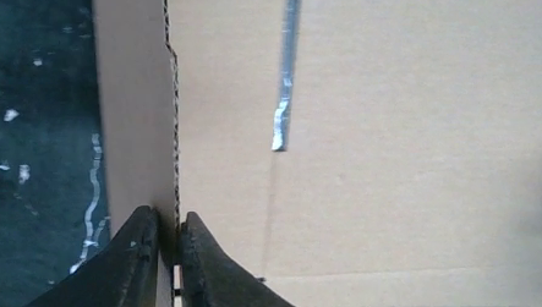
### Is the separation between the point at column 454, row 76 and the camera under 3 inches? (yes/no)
No.

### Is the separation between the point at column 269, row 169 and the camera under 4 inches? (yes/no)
No.

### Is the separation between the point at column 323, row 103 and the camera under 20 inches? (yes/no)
Yes.

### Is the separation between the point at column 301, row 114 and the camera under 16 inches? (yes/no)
Yes.

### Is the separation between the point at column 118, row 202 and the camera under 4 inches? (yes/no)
No.

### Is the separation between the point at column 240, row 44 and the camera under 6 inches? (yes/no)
No.

